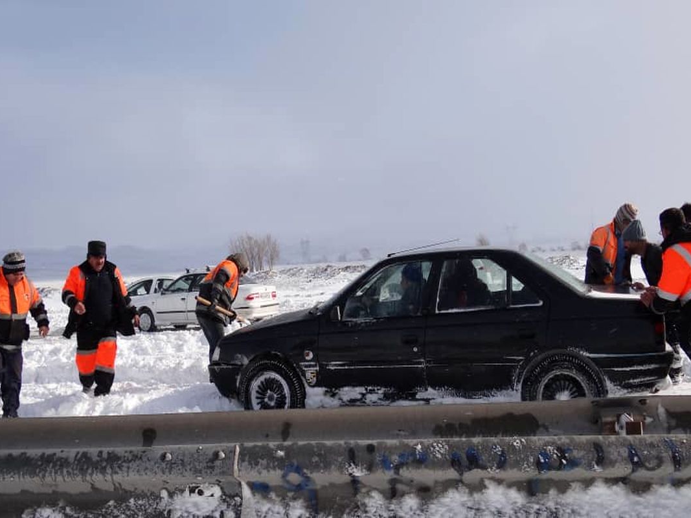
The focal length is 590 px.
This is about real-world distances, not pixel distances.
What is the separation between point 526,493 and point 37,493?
6.90 ft

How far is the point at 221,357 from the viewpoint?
242 inches

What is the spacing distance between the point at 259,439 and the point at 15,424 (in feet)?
4.39

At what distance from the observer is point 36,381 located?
8641 mm

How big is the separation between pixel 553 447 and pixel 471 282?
2962 millimetres

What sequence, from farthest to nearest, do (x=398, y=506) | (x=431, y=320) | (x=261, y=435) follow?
(x=431, y=320) > (x=261, y=435) > (x=398, y=506)

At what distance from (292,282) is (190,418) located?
41143 mm

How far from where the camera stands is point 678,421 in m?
3.34

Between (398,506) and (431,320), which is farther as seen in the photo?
(431,320)

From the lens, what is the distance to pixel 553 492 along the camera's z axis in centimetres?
242

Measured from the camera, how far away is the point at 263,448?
2536 millimetres

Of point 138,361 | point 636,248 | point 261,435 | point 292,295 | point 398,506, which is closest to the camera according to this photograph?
point 398,506

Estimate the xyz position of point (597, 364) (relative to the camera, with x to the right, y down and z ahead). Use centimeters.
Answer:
(208, 87, 485)

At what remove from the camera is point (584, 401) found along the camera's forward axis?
11.1 feet

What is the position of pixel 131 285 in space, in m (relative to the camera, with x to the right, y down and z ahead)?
(-6.45, 0.79, 17.69)

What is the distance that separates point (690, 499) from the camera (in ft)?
7.75

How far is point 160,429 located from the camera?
10.8 feet

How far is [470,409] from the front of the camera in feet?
11.1

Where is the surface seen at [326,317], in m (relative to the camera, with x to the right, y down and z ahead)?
(-0.19, 0.56, 5.65)

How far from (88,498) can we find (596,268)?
5.89 meters

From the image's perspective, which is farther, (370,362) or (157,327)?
(157,327)

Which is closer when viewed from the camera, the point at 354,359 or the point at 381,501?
the point at 381,501

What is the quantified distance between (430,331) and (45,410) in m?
4.56
